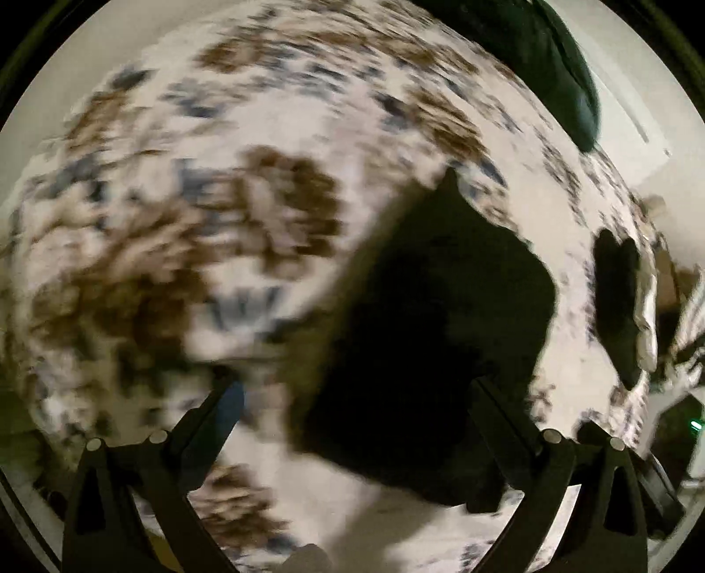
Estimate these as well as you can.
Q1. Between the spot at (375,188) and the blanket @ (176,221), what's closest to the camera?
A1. the blanket @ (176,221)

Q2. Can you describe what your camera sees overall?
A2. The view looks down on a floral fabric surface that looks like a bed, with a dark piece of cloth lying in the middle. More dark fabric items lie near the top and right, and some clutter is visible at the right edge. Two black gripper fingers reach in from the bottom, spread apart.

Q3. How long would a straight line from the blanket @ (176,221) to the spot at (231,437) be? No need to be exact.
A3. 20 centimeters

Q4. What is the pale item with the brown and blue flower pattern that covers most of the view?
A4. A floral bed covering

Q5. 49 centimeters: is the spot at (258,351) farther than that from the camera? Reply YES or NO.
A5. NO

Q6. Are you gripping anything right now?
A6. No, your gripper's jaws are open and nothing is gripped between them.

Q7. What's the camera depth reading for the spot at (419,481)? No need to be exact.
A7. 21 centimeters

